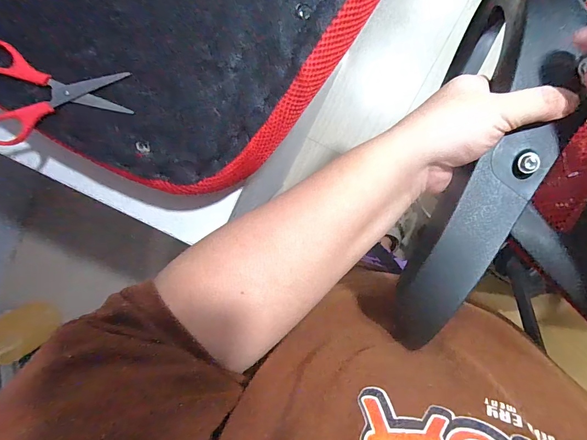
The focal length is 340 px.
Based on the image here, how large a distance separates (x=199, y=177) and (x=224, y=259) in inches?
6.02

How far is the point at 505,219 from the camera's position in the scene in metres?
0.215

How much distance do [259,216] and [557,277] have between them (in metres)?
0.212

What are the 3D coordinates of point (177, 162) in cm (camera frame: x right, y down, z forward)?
(-11.2, -5.6, 33.6)

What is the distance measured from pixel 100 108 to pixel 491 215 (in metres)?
0.343

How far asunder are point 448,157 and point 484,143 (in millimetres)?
23

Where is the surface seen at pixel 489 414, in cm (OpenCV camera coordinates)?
(9.9, 9.8, 16.5)

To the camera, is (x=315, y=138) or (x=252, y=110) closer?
(x=252, y=110)

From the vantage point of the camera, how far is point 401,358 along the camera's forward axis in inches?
8.43

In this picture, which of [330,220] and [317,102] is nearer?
[330,220]

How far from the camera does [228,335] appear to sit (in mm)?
206

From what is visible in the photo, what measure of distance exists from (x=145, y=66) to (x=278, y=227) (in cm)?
22.2

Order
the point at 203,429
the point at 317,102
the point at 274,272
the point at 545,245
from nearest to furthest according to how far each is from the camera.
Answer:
the point at 203,429, the point at 274,272, the point at 545,245, the point at 317,102

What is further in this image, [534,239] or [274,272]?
[534,239]

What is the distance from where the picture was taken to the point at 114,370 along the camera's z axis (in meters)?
0.176

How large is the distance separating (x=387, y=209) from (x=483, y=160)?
0.072 meters

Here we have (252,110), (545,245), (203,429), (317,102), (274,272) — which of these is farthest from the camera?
(317,102)

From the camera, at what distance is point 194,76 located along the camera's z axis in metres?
0.316

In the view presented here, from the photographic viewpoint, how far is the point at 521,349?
25.2 centimetres

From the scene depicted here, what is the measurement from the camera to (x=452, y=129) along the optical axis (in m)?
0.202

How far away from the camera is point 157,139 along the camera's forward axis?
0.333 m

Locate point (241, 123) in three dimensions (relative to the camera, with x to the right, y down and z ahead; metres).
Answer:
(-0.048, -0.090, 0.319)

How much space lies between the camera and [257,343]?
0.211 metres
